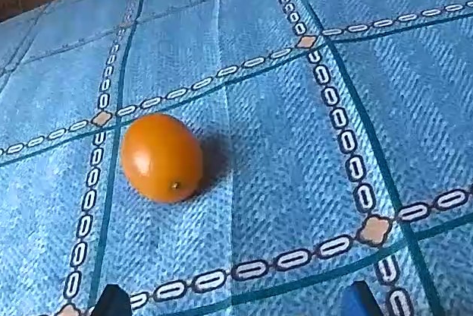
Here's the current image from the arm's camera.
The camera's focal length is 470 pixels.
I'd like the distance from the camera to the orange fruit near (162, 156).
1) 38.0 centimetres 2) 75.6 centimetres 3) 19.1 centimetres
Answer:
3
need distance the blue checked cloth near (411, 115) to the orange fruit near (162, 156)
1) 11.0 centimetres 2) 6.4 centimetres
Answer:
1
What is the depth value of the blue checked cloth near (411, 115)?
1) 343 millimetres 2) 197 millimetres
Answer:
2
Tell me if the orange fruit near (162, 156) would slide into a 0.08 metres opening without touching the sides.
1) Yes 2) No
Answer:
1
